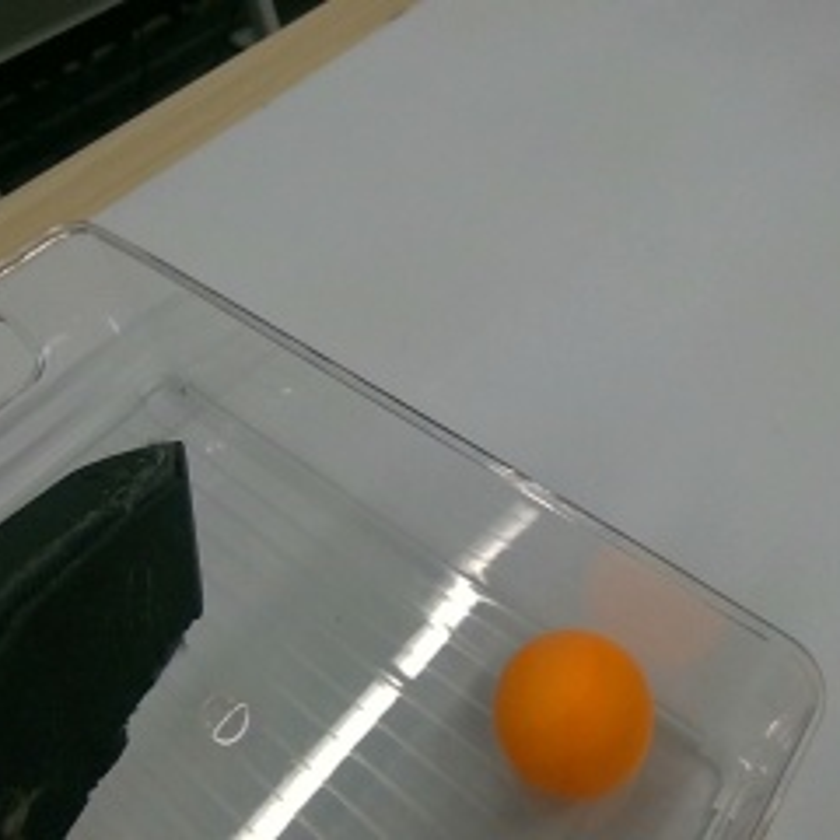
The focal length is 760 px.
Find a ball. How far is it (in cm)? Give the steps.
Position in the image: (572, 715)
Endpoints: (495, 717), (652, 717)
Apparent span = 652 - 495 = 157 px
Actual span ≈ 3.8 cm
Depth = focal length × actual span / apparent span = 760 × 3.8 / 157 = 18.4 cm
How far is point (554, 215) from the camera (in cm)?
35.3
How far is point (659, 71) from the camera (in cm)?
42.1
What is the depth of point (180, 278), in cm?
23.3
